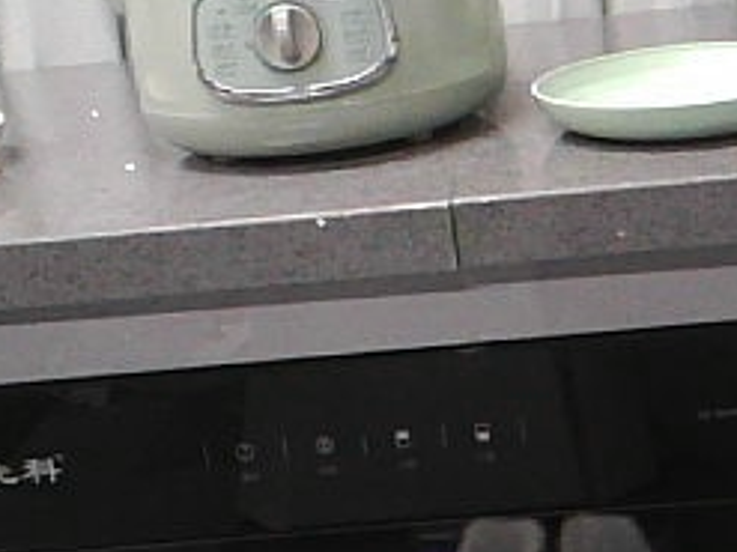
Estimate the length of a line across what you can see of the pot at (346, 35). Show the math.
Real size ≈ 23.7 cm
Edges: (129, 53), (498, 24)
Apparent size = sqrt((498 - 129)^2 + (53 - 24)^2) = 370 px
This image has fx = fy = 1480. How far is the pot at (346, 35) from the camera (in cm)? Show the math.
Depth = focal length * real size / apparent size = 1480 * 23.7 / 370 = 94.8 cm
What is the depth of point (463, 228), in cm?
81.8
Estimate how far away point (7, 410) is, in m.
0.882
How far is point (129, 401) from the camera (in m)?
0.876
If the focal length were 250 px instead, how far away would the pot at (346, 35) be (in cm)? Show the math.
Depth = focal length * real size / apparent size = 250 * 23.7 / 370 = 16.0 cm
